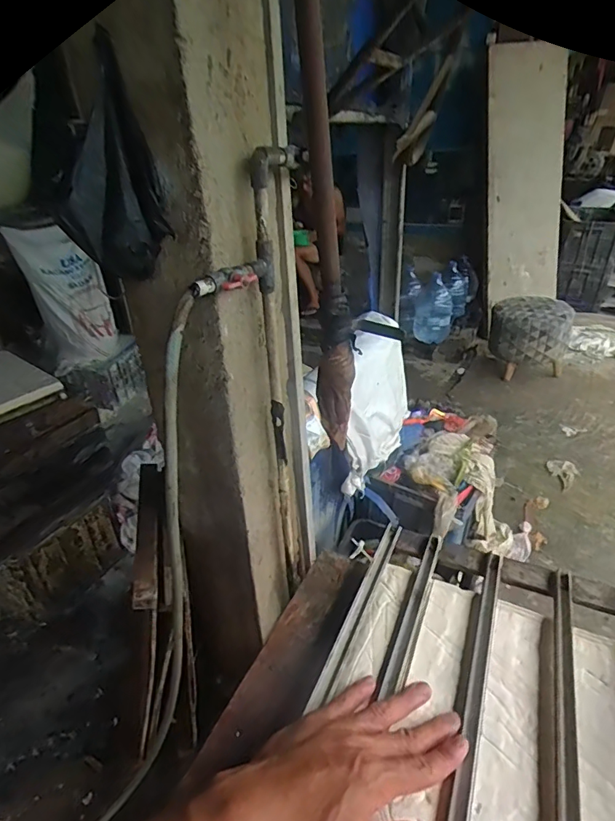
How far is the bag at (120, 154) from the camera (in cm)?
64.6
